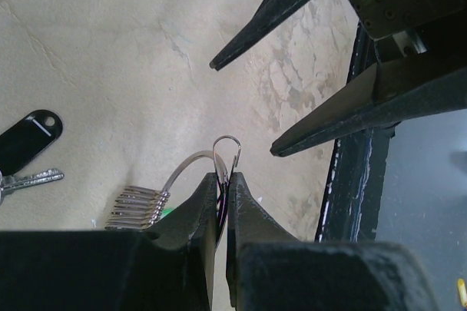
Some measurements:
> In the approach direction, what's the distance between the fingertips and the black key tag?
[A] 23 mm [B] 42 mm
B
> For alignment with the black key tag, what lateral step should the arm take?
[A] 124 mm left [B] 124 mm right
A
